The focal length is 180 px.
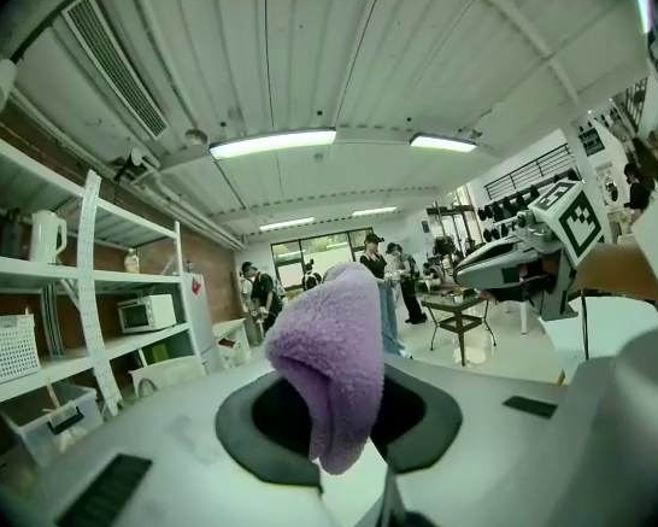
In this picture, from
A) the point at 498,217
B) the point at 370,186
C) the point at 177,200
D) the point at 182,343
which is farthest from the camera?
the point at 370,186

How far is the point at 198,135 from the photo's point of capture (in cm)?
110.3

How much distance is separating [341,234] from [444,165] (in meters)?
3.054

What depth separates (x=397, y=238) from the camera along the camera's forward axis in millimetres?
5164

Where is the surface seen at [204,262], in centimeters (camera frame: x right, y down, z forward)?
(-241.9, -1.8, 313.8)

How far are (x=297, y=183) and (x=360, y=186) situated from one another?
4.602 feet

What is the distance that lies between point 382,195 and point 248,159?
3.032 m

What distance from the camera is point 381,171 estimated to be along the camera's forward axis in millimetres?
3157

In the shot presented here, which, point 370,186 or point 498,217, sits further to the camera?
point 370,186

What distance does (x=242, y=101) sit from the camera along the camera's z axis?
126.0 centimetres

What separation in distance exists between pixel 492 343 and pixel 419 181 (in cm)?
366.4

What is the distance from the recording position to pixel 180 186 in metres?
2.131

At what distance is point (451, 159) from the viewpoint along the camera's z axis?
2.907 metres

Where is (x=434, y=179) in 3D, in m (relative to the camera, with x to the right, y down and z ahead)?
(2.521, -2.023, 3.754)

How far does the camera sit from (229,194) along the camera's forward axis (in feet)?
9.232

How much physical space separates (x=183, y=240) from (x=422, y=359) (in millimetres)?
3827

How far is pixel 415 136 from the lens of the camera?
174.6cm

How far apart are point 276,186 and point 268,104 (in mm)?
1644

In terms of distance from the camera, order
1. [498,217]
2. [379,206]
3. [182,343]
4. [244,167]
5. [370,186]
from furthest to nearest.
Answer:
1. [379,206]
2. [370,186]
3. [498,217]
4. [244,167]
5. [182,343]

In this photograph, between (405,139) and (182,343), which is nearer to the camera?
(182,343)

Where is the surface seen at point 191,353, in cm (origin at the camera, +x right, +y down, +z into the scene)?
(-129.1, 85.0, 136.8)

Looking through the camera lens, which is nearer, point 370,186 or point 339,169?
point 339,169

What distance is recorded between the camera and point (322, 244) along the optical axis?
4929 millimetres
